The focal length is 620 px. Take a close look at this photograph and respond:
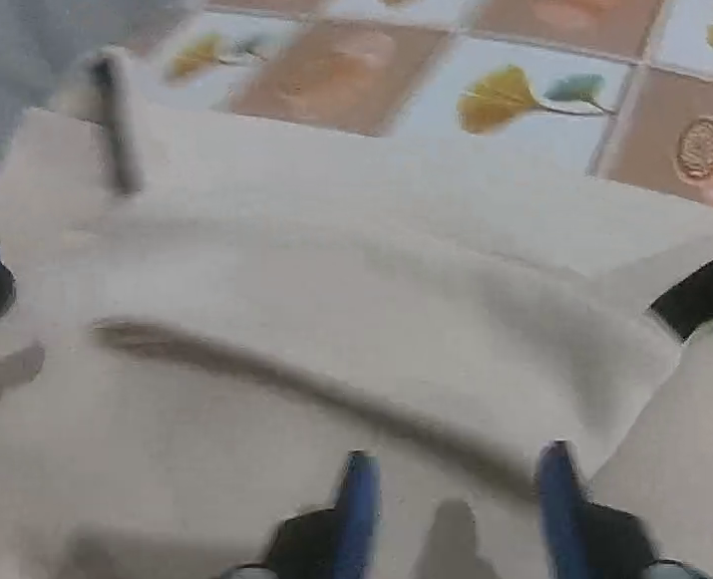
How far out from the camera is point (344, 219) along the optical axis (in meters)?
0.204

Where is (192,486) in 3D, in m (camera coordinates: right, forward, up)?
(-0.052, 0.181, -0.060)

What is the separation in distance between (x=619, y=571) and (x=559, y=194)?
152mm

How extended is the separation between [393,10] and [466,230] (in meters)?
0.212

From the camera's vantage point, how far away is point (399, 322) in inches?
7.09

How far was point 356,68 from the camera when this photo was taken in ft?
1.045

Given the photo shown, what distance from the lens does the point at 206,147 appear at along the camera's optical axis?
0.267 meters

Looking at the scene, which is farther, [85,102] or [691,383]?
[85,102]

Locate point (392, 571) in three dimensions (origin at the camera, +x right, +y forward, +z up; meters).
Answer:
(0.008, 0.150, -0.074)

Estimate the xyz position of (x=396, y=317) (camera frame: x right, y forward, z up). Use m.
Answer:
(0.012, 0.181, -0.008)

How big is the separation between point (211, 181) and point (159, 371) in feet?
0.260

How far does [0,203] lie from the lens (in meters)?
0.295

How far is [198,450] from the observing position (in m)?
0.190

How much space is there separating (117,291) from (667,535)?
0.661 feet

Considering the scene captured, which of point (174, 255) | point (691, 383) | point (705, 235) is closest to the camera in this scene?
point (691, 383)

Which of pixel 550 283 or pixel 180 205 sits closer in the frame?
pixel 550 283

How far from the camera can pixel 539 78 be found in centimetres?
28.0

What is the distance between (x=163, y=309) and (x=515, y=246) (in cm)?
12.0

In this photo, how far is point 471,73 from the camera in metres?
0.294

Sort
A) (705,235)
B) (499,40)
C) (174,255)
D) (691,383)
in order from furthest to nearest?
(499,40) → (174,255) → (705,235) → (691,383)

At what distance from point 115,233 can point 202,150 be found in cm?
5.4

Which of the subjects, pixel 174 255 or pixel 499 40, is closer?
pixel 174 255

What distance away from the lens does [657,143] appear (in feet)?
0.786
